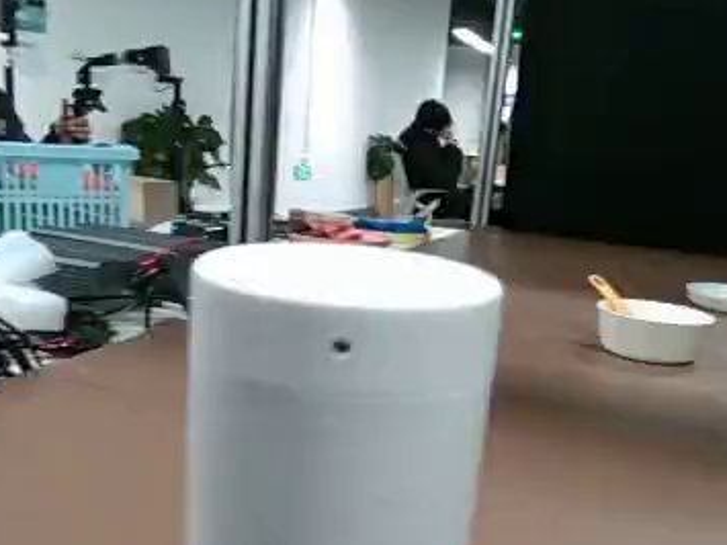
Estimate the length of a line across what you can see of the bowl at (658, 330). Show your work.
Actual size ≈ 10.3 cm
Edges: (598, 325), (701, 338)
Size in pixels = √((701 - 598)² + (338 - 325)²) = 104 px
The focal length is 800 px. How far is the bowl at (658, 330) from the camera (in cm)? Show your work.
Distance = focal length × actual size / size in pixels = 800 × 10.3 / 104 = 79.2 cm
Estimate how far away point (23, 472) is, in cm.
46.9
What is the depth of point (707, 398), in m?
0.711
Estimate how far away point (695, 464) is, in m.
0.555
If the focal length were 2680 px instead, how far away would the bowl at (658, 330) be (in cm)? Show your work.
Distance = focal length × actual size / size in pixels = 2680 × 10.3 / 104 = 265.4 cm
